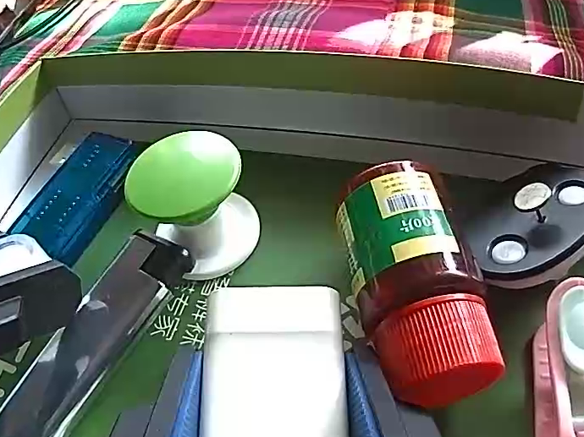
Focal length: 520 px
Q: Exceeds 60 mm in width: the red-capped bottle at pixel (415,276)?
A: No
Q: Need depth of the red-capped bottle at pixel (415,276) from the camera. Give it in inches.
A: 4.3
